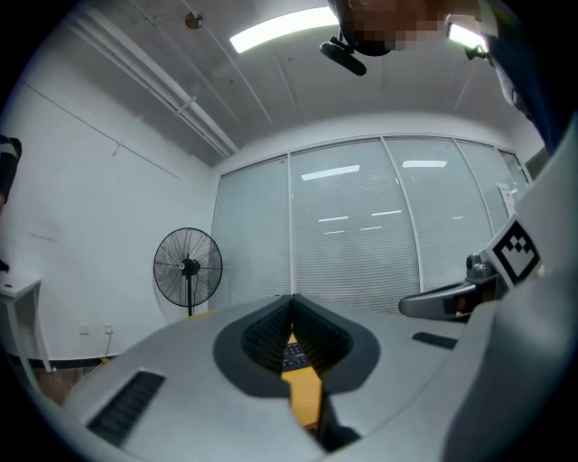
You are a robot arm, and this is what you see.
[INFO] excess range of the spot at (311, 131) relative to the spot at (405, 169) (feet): 1.5
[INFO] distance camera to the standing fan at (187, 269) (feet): 3.6
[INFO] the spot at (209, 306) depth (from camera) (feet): 4.4
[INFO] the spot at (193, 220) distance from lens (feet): 4.9
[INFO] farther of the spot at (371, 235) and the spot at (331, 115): spot at (331, 115)
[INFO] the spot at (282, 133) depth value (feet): 5.2
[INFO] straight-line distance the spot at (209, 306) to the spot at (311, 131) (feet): 8.0
